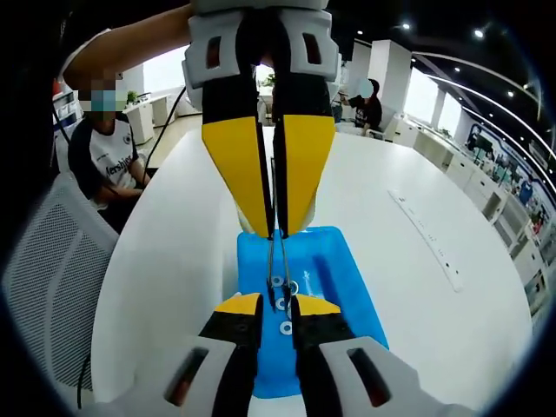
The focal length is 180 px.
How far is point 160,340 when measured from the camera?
132mm

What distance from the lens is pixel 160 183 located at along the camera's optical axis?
342 mm

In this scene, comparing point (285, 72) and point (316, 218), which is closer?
point (285, 72)

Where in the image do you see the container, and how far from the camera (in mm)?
(340, 261), 200 mm

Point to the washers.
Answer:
(280, 281)

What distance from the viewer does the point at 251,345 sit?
6.0cm

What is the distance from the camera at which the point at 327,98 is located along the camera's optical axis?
2.51 inches

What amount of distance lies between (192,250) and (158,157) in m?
2.46

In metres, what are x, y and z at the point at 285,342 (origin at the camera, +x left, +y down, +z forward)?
(-0.006, 0.134, 0.155)

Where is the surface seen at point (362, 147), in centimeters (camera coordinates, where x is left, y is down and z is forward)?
(-32.1, -25.3, 63.2)

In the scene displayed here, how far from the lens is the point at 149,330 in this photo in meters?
0.14

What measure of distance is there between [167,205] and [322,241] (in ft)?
0.90

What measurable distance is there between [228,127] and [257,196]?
0.092 feet

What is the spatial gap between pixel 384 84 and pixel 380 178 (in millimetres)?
4031

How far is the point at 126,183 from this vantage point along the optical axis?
24.08 inches

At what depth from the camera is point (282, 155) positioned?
6.6cm

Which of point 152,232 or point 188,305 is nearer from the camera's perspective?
point 188,305

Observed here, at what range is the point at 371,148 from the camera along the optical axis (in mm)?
637
